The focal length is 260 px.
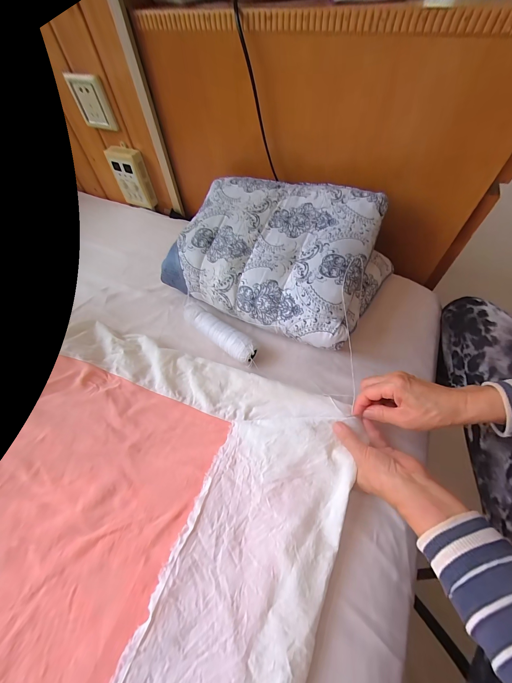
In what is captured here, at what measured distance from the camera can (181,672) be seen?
0.810ft

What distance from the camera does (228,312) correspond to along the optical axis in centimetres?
44.7

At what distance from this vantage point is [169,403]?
39.1cm

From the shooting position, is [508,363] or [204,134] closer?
[508,363]

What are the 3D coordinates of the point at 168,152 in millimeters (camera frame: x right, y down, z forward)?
(-193, -416, 577)

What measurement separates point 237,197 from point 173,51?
23.3 cm

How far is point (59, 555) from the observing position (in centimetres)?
29.7

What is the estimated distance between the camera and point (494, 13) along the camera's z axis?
0.278m

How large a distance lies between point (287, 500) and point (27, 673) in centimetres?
29.4

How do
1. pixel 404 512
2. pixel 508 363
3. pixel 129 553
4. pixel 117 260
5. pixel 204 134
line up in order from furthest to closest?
pixel 117 260 → pixel 204 134 → pixel 508 363 → pixel 129 553 → pixel 404 512

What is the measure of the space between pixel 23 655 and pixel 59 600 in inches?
1.74

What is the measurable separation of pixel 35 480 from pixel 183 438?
187 mm

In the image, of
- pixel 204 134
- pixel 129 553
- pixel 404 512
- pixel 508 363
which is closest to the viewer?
pixel 404 512

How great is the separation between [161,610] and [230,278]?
0.408 meters

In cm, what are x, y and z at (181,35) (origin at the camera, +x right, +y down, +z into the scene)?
(-11.5, -47.2, 40.4)

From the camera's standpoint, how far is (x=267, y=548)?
0.291 metres

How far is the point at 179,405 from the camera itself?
1.277 feet

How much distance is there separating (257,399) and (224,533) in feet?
0.540

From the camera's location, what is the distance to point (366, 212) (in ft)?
1.328

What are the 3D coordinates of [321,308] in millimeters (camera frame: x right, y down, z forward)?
(91, -46, 362)

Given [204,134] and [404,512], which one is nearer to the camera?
[404,512]

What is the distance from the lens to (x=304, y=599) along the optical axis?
264 mm

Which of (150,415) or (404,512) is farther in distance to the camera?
(150,415)
